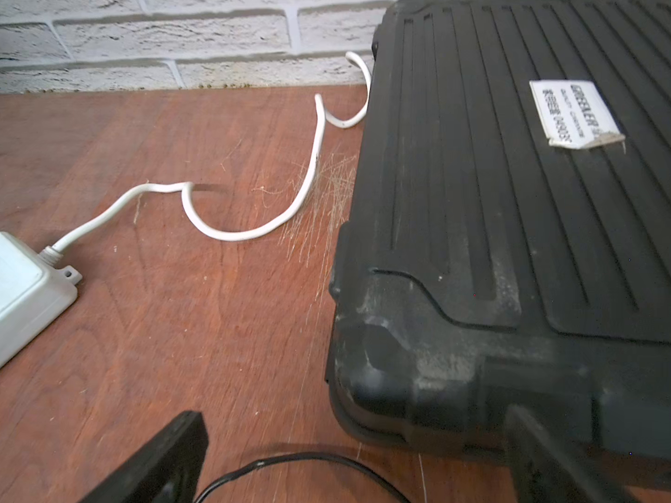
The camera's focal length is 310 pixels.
Question: camera to the case at [577, 217] distance pls
Give it in inches.
Answer: Approximately 5.2 inches.

Question: camera to the spot at pixel [441, 12] distance pls
Give it in inches.
Answer: Approximately 10.8 inches.

Question: camera to the spot at pixel [397, 82] distance pls
Give it in inches.
Answer: Approximately 8.4 inches.

Question: camera to the spot at pixel [139, 51] distance pls
Give it in inches.
Answer: Approximately 16.5 inches.

Question: camera to the spot at pixel [351, 145] distance pls
Give it in inches.
Answer: Approximately 11.8 inches.

Question: camera to the spot at pixel [540, 56] distance pls
Give it in inches.
Answer: Approximately 8.3 inches.

